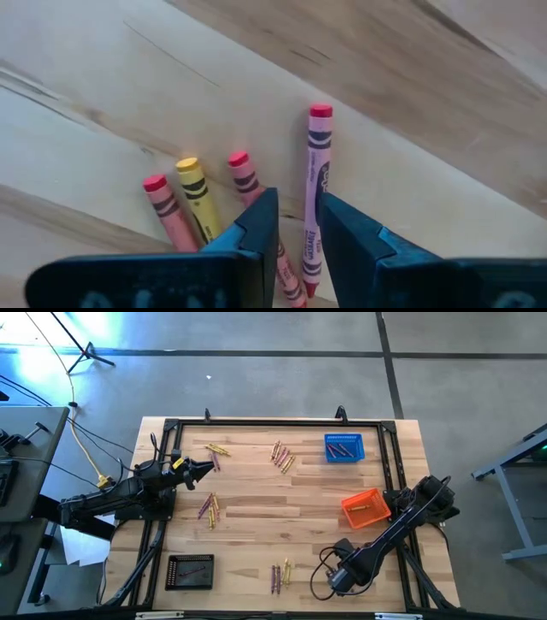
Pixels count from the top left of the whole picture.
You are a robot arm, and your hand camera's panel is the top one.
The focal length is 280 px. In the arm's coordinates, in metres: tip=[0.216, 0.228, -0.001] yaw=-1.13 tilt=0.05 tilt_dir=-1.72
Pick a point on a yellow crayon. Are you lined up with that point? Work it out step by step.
Yellow crayon: pixel (195, 192)
Spot straight below the gripper: (302, 191)
Offset right in the image: about -0.042 m
Offset up in the image: about 0.004 m
Image right, in the arm's axes = (cos(yaw), sin(yaw)) = (cos(-1.13), sin(-1.13)) = (0.427, -0.904)
Image up, in the arm's axes = (-sin(yaw), cos(yaw)) = (0.904, 0.427)
Move = offset right * image right + offset up * image up = -0.042 * (0.427, -0.904) + 0.004 * (0.904, 0.427) = (-0.014, 0.040) m
New position = tip + move = (0.216, 0.228) + (-0.014, 0.040) = (0.202, 0.268) m
Length of the move = sqrt((-0.014)^2 + 0.040^2) = 0.042 m
Lined up (within 0.02 m)? 0.042 >= 0.02, so no
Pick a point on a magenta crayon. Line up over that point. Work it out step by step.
Magenta crayon: pixel (316, 162)
Spot straight below the gripper: (302, 191)
Offset right in the image: about 0.004 m
Offset up in the image: about 0.016 m
Image right, in the arm's axes = (cos(yaw), sin(yaw)) = (cos(-1.13), sin(-1.13)) = (0.427, -0.904)
Image up, in the arm's axes = (-sin(yaw), cos(yaw)) = (0.904, 0.427)
Move = offset right * image right + offset up * image up = 0.004 * (0.427, -0.904) + 0.016 * (0.904, 0.427) = (0.016, 0.003) m
New position = tip + move = (0.216, 0.228) + (0.016, 0.003) = (0.232, 0.231) m
Length of the move = sqrt(0.016^2 + 0.003^2) = 0.016 m
Already lined up (within 0.02 m)? 0.016 < 0.02, so yes
